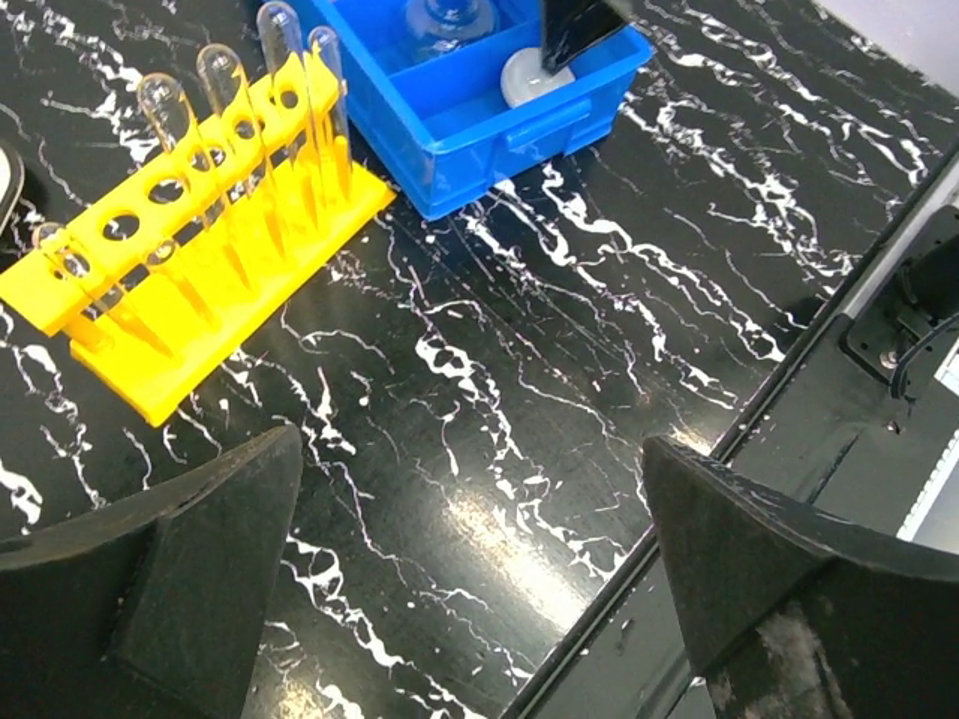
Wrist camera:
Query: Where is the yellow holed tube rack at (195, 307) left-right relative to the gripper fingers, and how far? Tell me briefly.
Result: 17.3cm left, more or less.
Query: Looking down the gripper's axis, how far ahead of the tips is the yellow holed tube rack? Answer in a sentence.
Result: It's 17.1cm.
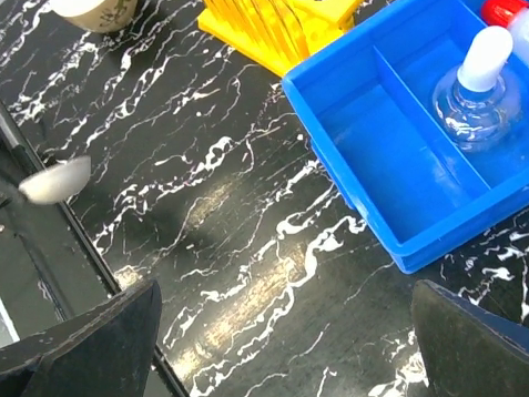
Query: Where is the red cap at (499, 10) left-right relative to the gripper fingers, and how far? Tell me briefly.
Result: 19.1cm right, more or less.
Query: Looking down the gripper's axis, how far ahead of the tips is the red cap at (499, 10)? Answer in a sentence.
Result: It's 32.1cm.
